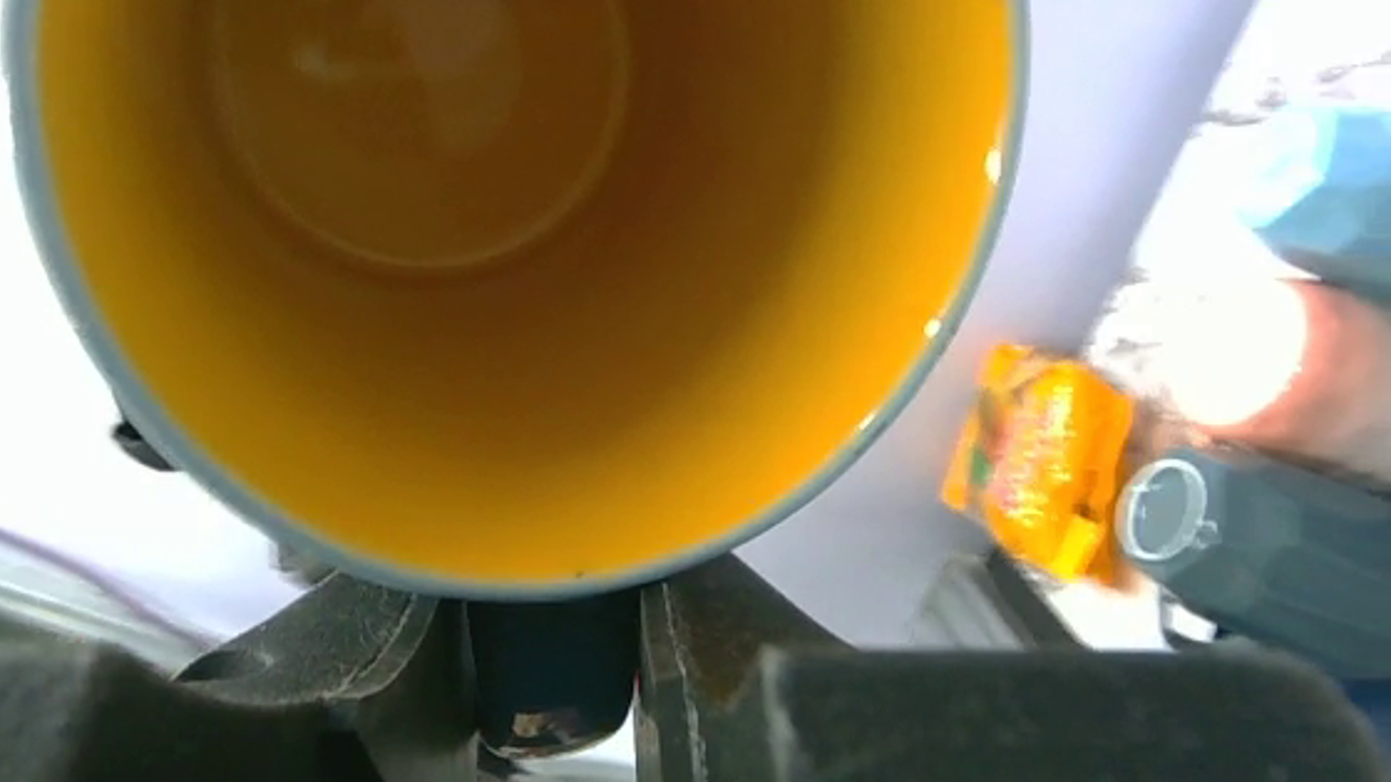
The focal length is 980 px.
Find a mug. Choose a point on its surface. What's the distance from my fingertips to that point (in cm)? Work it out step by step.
Where the fingertips would meet: at (562, 479), depth ≈ 14.9 cm
Mug: at (515, 122), depth ≈ 16.1 cm
Forward = object depth - fingertip depth = 16.1 - 14.9 = 1.2 cm
Right of the fingertips ≈ -0.8 cm
Down from the fingertips ≈ -5.7 cm
Straight-line distance = √(forward² + right² + down²) = √(1.2² + (-0.8)² + (-5.7)²) = 5.9 cm
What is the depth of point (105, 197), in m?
0.084
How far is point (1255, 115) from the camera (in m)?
0.636
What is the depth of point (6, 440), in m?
0.781
